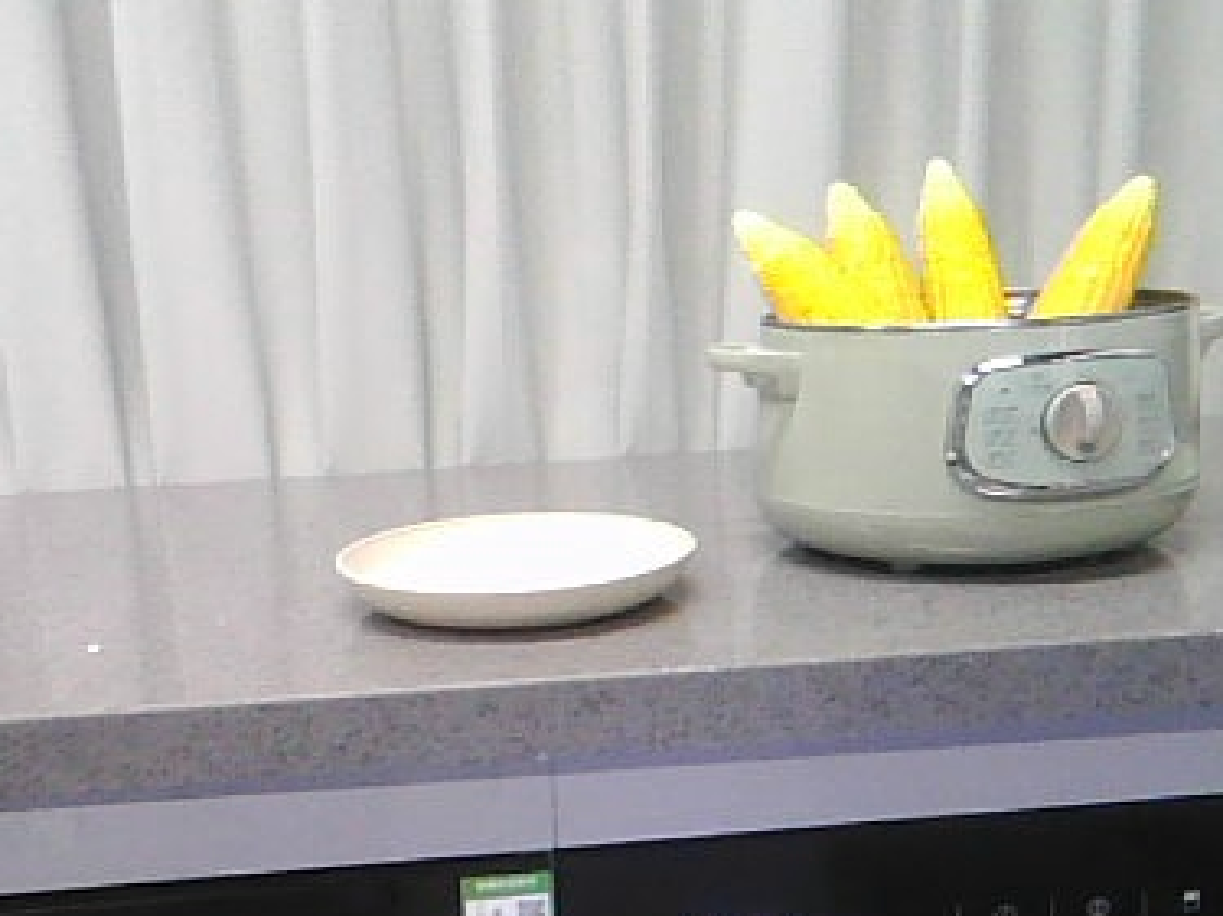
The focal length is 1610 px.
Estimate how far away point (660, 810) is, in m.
0.77
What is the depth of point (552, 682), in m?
0.74
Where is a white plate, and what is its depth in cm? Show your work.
Pixel: (461, 591)
Edge pixels: (337, 570), (679, 570)
Apparent size = 679 - 337 = 342 px
Actual size ≈ 19.0 cm
Distance from the camera = focal length * actual size / apparent size = 1610 * 19.0 / 342 = 89.4 cm
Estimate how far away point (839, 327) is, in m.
0.86
